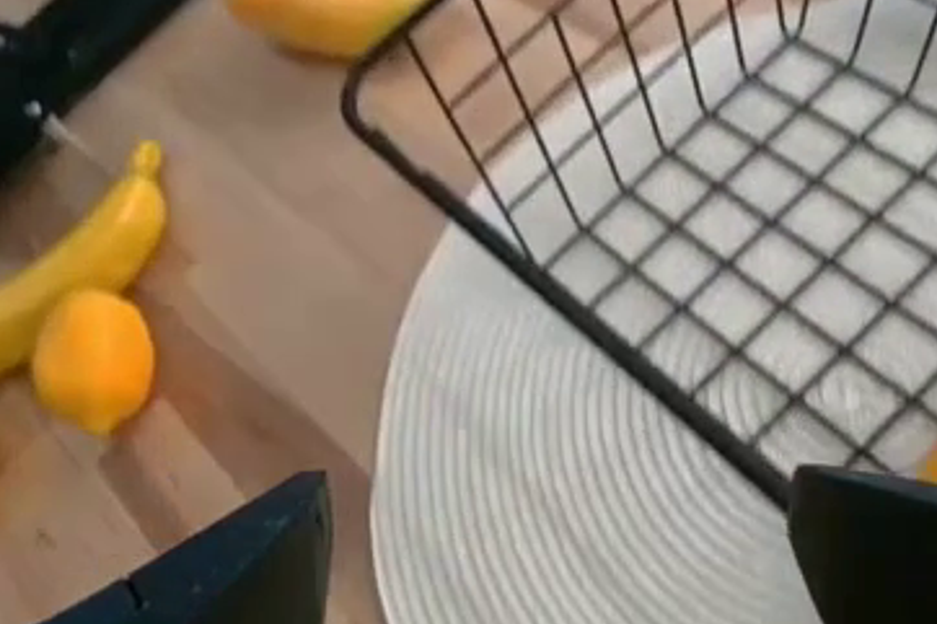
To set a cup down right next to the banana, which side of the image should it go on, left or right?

Left

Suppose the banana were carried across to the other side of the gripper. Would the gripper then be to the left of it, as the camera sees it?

Yes

